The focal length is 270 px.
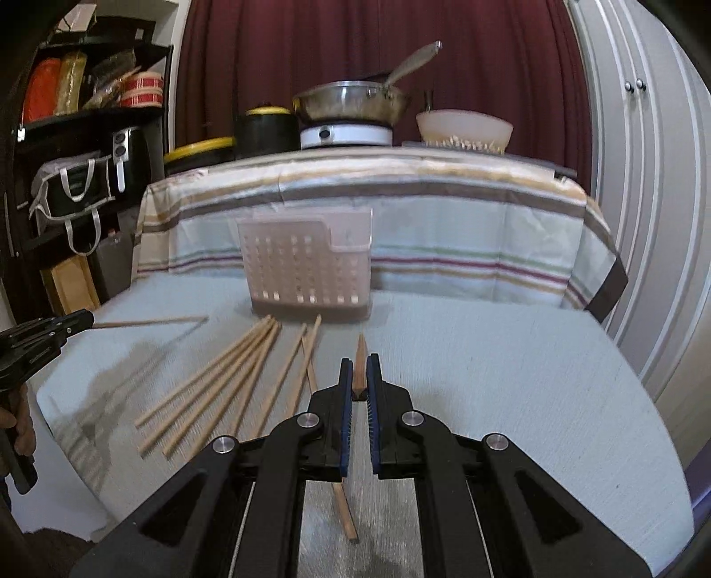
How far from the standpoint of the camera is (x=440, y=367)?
0.291 m

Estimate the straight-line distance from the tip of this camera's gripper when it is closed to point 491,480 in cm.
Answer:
8.4

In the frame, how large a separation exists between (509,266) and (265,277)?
0.441 metres

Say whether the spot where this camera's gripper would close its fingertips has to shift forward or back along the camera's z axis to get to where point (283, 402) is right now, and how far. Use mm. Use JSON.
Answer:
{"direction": "forward", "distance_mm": 121}

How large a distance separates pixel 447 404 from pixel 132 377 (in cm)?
38.4

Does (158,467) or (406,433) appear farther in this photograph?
(158,467)

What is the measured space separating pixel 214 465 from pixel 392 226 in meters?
0.499

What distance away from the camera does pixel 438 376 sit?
277 millimetres

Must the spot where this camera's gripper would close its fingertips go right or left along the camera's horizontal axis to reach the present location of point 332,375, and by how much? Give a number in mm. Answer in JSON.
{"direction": "left", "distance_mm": 29}

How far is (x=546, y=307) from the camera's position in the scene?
402 millimetres

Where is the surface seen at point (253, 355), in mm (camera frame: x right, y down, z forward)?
(-129, 69, 312)

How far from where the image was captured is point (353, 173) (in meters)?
0.487

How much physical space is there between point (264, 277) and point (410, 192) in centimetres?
29.8

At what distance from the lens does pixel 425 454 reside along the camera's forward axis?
0.064m

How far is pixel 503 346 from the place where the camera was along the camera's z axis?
318 mm

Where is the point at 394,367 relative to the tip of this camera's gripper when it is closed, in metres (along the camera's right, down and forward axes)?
(0.040, 0.038, 0.166)

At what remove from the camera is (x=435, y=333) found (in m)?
0.352

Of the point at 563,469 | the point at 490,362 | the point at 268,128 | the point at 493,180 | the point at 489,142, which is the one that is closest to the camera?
the point at 563,469

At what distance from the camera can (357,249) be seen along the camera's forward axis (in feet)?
1.109

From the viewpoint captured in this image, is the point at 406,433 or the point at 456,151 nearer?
the point at 406,433

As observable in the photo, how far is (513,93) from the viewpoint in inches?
26.29

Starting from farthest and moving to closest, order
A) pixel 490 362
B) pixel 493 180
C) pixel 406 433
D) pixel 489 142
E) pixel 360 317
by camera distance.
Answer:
pixel 489 142, pixel 493 180, pixel 360 317, pixel 490 362, pixel 406 433

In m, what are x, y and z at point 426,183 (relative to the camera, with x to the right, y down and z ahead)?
(0.125, -0.211, 0.453)

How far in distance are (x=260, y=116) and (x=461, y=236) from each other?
64.6cm

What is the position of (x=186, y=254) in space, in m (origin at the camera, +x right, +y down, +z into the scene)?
(-0.489, -0.130, 0.657)

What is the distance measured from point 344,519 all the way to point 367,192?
1.629 feet

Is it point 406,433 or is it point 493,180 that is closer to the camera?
point 406,433
